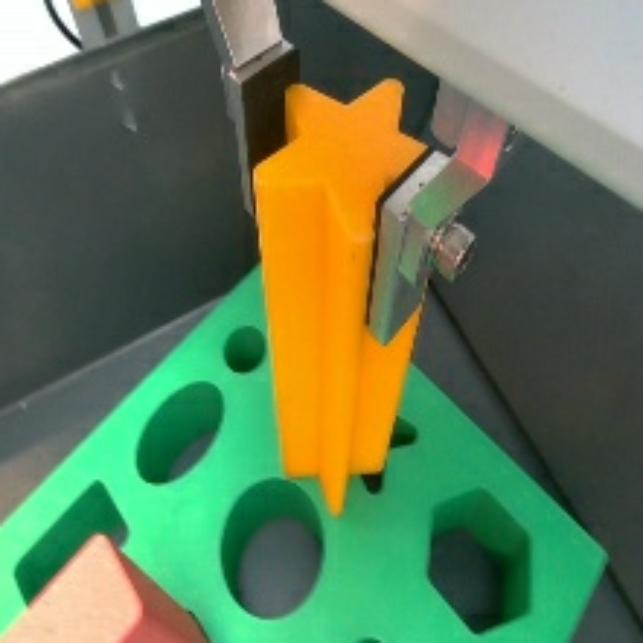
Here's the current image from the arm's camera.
proximity winner the spot at pixel (530, 181) vs the spot at pixel (554, 562) - the spot at pixel (554, 562)
the spot at pixel (269, 199) observed depth - 12.8 cm
the spot at pixel (196, 557) depth estimate - 22.5 cm
the spot at pixel (30, 216) → the spot at pixel (196, 557) length - 19.3 cm
the spot at pixel (30, 216) distance to camera - 28.1 cm
measured depth of the spot at pixel (548, 362) - 29.1 cm
